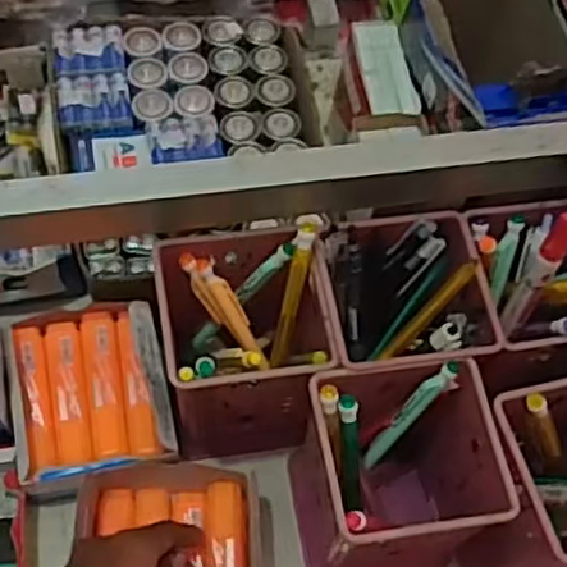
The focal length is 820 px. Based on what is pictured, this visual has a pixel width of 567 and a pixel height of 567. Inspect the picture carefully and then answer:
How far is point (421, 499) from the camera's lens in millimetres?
551

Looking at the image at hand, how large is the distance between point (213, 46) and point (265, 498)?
0.364 m

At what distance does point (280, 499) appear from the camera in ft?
1.828

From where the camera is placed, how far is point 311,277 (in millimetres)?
502

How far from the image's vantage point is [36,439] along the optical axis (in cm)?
52.3

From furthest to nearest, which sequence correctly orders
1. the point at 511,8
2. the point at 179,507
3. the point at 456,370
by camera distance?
the point at 511,8
the point at 179,507
the point at 456,370

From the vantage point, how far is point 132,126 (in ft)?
2.096

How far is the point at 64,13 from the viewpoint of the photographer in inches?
56.63

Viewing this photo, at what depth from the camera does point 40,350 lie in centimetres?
55.5

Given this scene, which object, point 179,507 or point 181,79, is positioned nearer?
point 179,507

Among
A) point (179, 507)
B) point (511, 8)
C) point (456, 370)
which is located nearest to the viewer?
point (456, 370)

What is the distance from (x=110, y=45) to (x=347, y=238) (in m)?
0.286

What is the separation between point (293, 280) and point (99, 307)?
0.510 feet

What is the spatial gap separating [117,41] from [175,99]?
70mm

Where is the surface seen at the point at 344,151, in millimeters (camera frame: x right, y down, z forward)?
(36, -77, 495)

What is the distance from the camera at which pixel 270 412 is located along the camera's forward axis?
546mm

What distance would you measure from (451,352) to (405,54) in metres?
0.249

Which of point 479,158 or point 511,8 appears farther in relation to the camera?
point 511,8

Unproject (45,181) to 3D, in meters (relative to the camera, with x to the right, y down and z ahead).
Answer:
(-0.134, -0.057, 0.464)

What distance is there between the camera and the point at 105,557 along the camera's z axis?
428mm

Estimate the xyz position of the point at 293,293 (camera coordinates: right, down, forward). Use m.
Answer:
(0.006, 0.007, 0.505)

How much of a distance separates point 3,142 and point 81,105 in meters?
0.075
